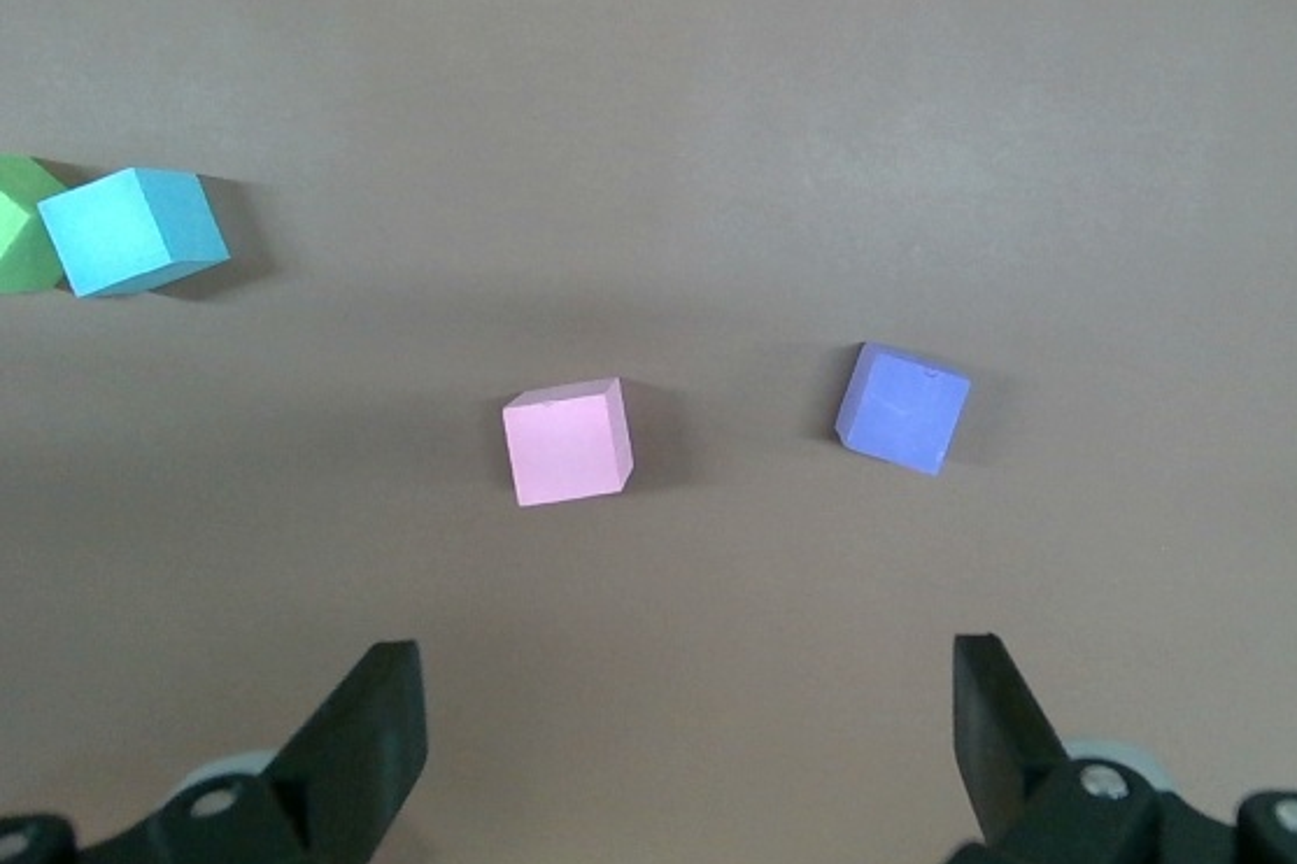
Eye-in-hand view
Operator: What's the grasp width for the blue block seen at <902, 404>?
(A) 430 mm
(B) 121 mm
(C) 64 mm
(D) 228 mm
Robot: C
Operator: How far away from the viewer does the blue block seen at <902, 404> sit?
(A) 1147 mm
(B) 772 mm
(C) 349 mm
(D) 519 mm
Robot: D
Operator: Estimate the distance that separates the green block seen at <29, 257> and the pink block seen at <567, 432>.
(A) 338 mm
(B) 505 mm
Robot: A
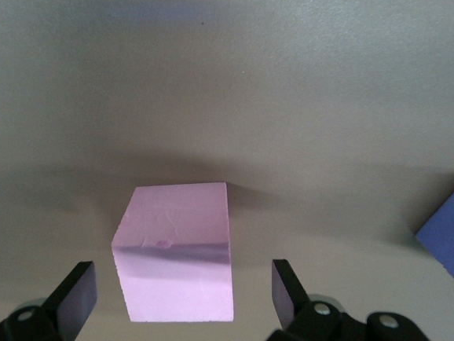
Operator: What's the grasp width for the purple block seen at <170, 243>?
(A) 12 mm
(B) 57 mm
(C) 27 mm
(D) 6 mm
Robot: B
Operator: How far away from the viewer does the purple block seen at <170, 243> sit?
(A) 149 mm
(B) 69 mm
(C) 32 mm
Robot: A
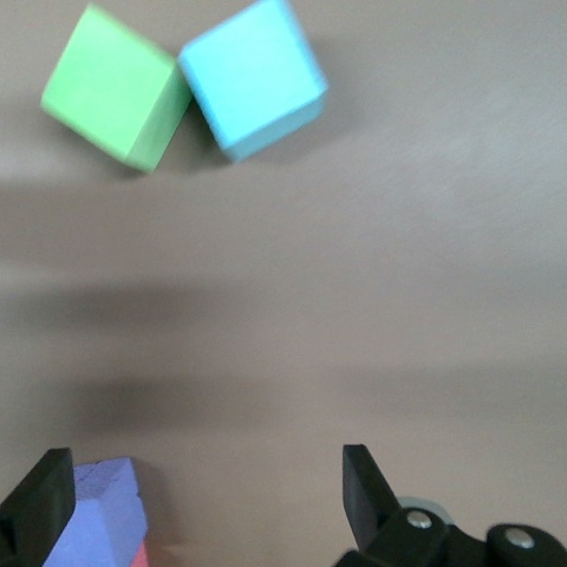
Operator: What's the grasp width for the green block seen at <117, 89>?
(A) 125 mm
(B) 76 mm
(C) 46 mm
Robot: B
Operator: How far away from the viewer does the blue block seen at <254, 76> sit?
(A) 474 mm
(B) 918 mm
(C) 126 mm
(D) 244 mm
Robot: D
